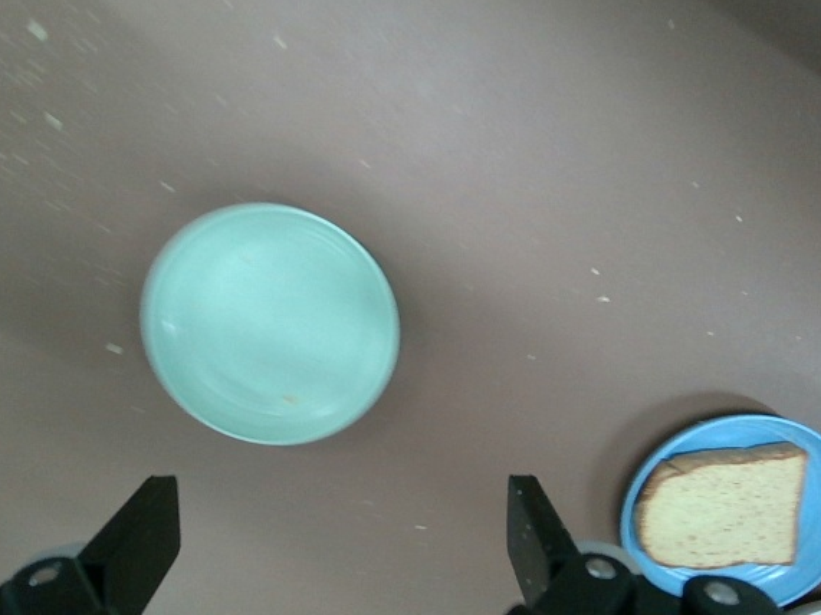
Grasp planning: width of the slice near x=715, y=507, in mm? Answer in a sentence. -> The true width of the slice near x=715, y=507 is 138 mm.
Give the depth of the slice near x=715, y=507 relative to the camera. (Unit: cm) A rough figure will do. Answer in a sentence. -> The range from the camera to the slice near x=715, y=507 is 47 cm.
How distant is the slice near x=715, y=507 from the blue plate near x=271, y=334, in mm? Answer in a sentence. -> The direct distance between the blue plate near x=271, y=334 and the slice near x=715, y=507 works out to 405 mm.
